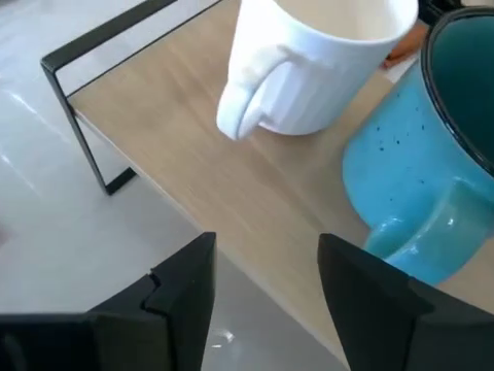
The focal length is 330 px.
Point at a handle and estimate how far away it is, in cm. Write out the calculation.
Position in the image: (239, 119)
Edges: (226, 134), (271, 46)
Span in the image = √((271 - 226)² + (134 - 46)²) = 99 px
True span ≈ 4.6 cm
Distance from the camera = focal length × true span / span in the image = 330 × 4.6 / 99 = 15.3 cm
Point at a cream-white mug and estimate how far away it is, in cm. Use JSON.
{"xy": [314, 44], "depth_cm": 14.8}
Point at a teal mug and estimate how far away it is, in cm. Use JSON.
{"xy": [454, 160], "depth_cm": 13.7}
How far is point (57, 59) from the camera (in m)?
0.18
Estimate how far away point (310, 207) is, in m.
0.21
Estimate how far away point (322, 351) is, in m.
0.33
